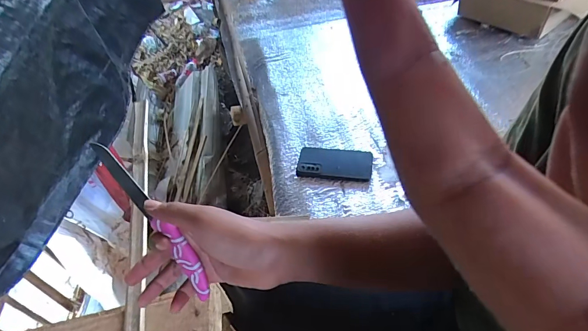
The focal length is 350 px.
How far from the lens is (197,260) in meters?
0.325

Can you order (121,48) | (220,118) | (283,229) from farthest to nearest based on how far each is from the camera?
(220,118)
(121,48)
(283,229)

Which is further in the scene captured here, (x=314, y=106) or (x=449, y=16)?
(x=449, y=16)

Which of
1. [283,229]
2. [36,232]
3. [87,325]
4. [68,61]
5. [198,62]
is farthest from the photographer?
[198,62]

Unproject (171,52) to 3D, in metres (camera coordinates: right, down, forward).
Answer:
(-0.806, -0.745, 2.270)

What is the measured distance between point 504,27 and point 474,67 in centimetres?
17.7

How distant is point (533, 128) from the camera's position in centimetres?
27.2

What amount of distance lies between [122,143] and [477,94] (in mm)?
1262

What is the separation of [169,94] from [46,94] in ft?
4.207

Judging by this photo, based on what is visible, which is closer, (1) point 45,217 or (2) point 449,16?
(1) point 45,217

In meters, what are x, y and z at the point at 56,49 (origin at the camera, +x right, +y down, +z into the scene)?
(-0.552, -0.270, 0.801)

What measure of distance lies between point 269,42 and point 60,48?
0.580 m

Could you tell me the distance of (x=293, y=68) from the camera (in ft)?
3.244

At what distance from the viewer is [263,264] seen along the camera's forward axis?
29.2 centimetres

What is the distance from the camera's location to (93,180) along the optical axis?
955 millimetres

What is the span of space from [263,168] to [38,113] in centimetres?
48.5

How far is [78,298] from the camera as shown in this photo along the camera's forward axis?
4.134ft

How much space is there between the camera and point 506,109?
2.764ft

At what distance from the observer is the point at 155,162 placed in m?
1.611

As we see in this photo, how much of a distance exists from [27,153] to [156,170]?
0.909 meters

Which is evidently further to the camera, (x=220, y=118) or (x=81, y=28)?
(x=220, y=118)

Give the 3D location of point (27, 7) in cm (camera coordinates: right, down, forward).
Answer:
(-52.6, -31.2, 68.1)

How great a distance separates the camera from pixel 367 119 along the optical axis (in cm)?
82.7
